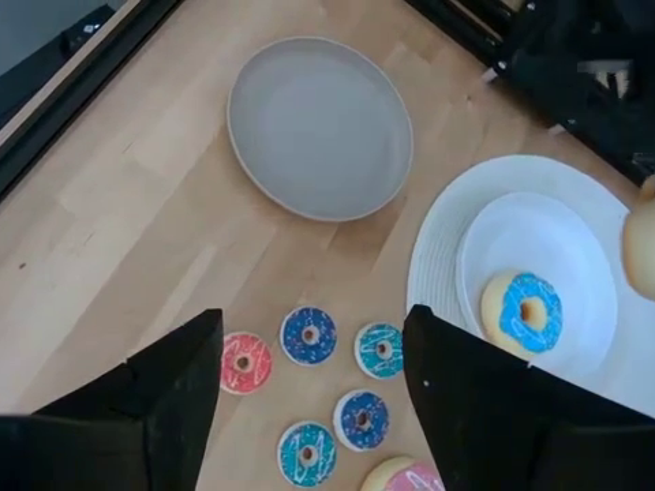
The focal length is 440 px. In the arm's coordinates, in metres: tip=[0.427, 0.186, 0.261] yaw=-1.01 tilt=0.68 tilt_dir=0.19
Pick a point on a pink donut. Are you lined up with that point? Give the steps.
Pink donut: pixel (246, 370)
Spot straight below the gripper: (196, 361)
Offset right in the picture ≈ 0.038 m
Offset up in the picture ≈ -0.007 m
Picture right, in the arm's axes = (cos(yaw), sin(yaw)) = (cos(-1.01), sin(-1.01)) = (0.532, -0.847)
Picture up, in the arm's axes = (-sin(yaw), cos(yaw)) = (0.847, 0.532)
Move = offset right × picture right + offset up × picture up = 0.038 × (0.532, -0.847) + (-0.007) × (0.847, 0.532) = (0.014, -0.036) m
Goal = tip + move = (0.427, 0.186) + (0.014, -0.036) = (0.441, 0.150) m
Length of the move = √(0.014² + (-0.036)²) = 0.039 m
Lined up (within 0.02 m)? 0.039 ≥ 0.02, so no
